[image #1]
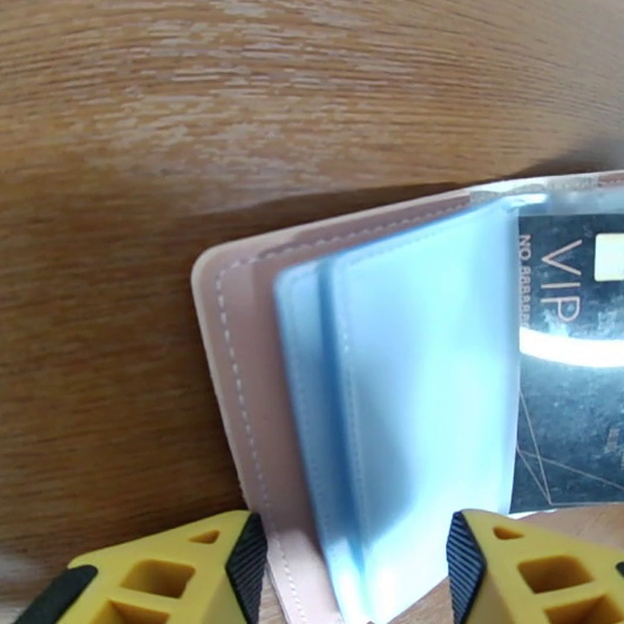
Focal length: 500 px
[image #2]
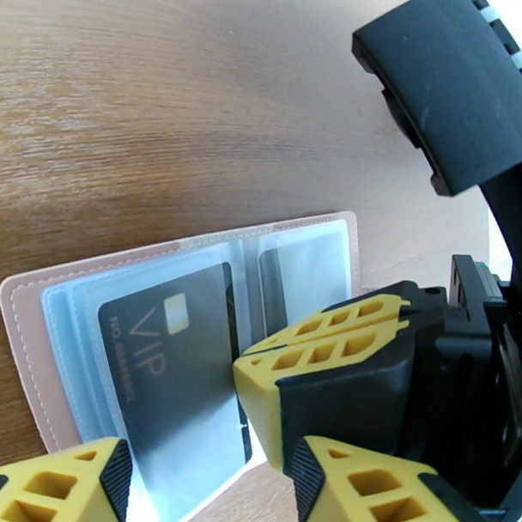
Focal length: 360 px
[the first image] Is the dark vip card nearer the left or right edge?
Right
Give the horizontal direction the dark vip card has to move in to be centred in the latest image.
Right
